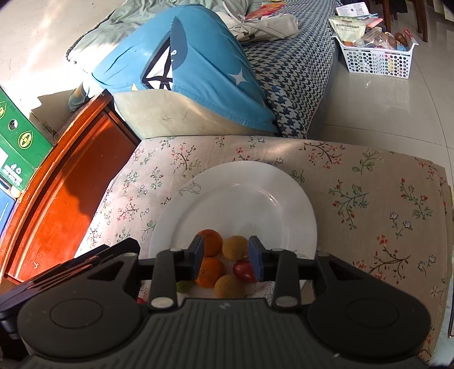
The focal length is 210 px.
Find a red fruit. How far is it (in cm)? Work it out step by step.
Pixel: (243, 270)
Edges: (239, 260), (247, 283)
Size in pixels = √((247 − 239)² + (283 − 260)²) = 24 px
Actual size ≈ 2.3 cm
Depth = focal length × actual size ÷ size in pixels = 210 × 2.3 ÷ 24 = 20.1 cm
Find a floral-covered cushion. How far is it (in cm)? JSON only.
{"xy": [354, 181], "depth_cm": 20.3}
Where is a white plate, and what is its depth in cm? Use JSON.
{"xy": [255, 198], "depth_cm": 24.6}
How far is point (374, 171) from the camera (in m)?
0.196
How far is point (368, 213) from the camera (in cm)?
18.0
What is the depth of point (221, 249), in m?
0.220
